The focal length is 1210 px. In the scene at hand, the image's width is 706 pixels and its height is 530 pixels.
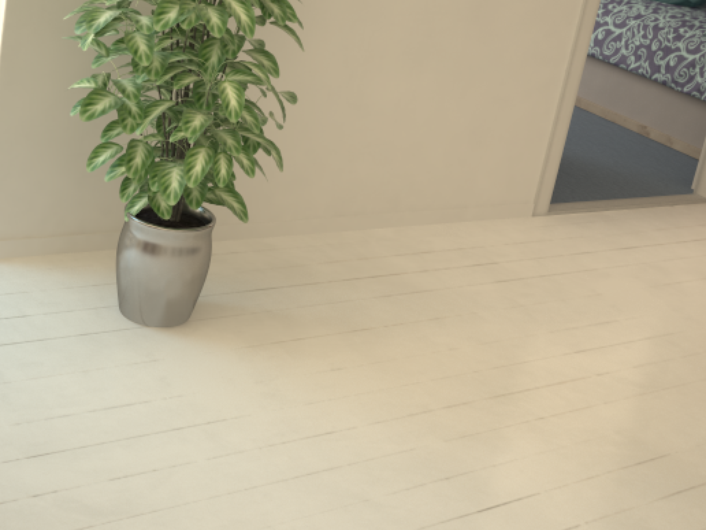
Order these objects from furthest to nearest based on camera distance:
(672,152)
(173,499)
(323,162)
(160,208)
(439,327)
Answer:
(672,152), (323,162), (439,327), (160,208), (173,499)

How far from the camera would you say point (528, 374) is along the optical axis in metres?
2.63

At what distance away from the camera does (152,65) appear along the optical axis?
219cm

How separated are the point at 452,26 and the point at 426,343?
941mm

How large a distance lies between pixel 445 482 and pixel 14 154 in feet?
3.79

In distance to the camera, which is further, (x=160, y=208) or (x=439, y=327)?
(x=439, y=327)

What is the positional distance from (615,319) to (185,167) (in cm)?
127

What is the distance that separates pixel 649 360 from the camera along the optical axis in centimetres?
282

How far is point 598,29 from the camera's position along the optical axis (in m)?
5.11

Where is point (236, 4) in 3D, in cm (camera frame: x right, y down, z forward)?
(-21, -47, 217)

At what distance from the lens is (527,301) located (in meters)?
3.01

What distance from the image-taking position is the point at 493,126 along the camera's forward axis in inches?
134

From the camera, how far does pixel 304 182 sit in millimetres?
3095

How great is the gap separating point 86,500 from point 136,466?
127mm

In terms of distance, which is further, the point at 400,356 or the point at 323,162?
the point at 323,162

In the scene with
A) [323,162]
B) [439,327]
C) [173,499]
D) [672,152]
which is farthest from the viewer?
[672,152]

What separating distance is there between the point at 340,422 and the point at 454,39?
1.30 m

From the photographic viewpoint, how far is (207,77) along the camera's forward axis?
7.48 feet

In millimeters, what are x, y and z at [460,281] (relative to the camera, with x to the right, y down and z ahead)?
(271, 41, 3058)

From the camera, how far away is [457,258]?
3.21 meters

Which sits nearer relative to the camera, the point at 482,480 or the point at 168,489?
the point at 168,489

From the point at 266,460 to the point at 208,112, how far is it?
0.69m

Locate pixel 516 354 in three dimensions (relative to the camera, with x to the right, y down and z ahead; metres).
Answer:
(0.37, 0.20, 2.71)
